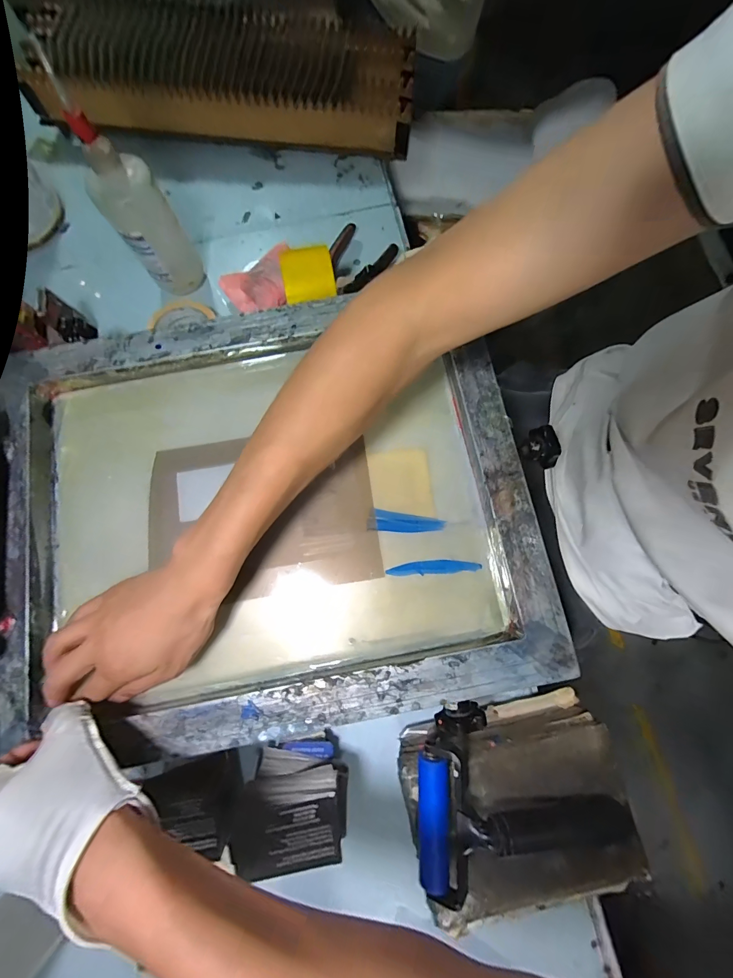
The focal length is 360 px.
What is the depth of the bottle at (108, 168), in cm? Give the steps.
Edge pixels: (31, 34), (185, 295)
True span ≈ 35.3 cm
Span in pixels = √((185 − 31)² + (295 − 34)²) = 303 px
Depth = focal length × true span ÷ span in pixels = 360 × 35.3 ÷ 303 = 41.9 cm
